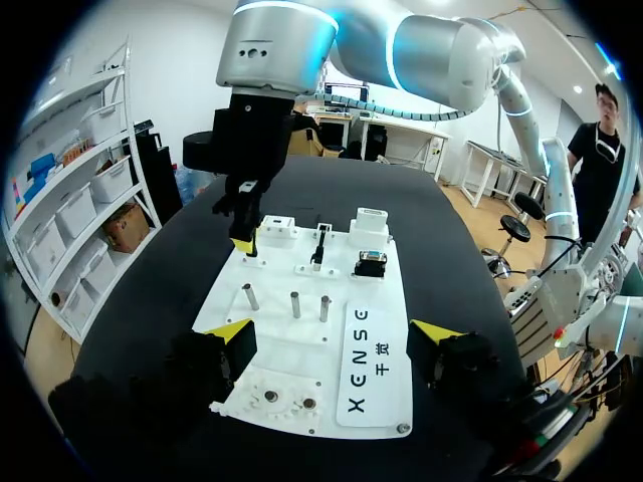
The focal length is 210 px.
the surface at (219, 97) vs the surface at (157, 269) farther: the surface at (219, 97)
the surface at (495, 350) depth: 0.191 m
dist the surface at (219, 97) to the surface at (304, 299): 2.950 m
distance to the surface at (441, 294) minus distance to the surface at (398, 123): -2.004 m
